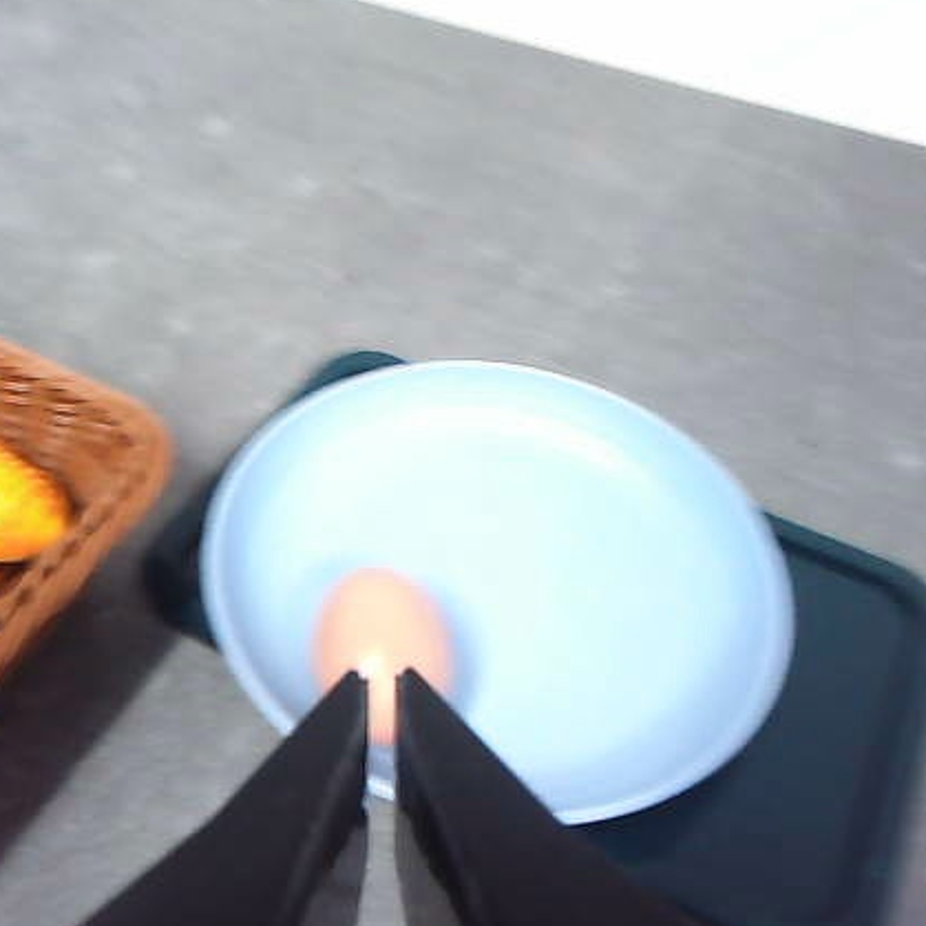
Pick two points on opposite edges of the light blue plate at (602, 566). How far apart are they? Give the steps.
Physical span ≈ 19.9 cm
Opposite edges: (220, 489), (785, 668)
Span in the image = √((785 - 220)² + (668 - 489)²) = 593 px
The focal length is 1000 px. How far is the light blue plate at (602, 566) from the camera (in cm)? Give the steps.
Distance from the camera = focal length × physical span / span in the image = 1000 × 19.9 / 593 = 33.6 cm
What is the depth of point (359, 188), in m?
0.555
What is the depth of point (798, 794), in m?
0.321
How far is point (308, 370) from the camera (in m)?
0.453
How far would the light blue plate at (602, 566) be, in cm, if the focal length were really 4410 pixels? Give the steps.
Distance from the camera = focal length × physical span / span in the image = 4410 × 19.9 / 593 = 148.0 cm
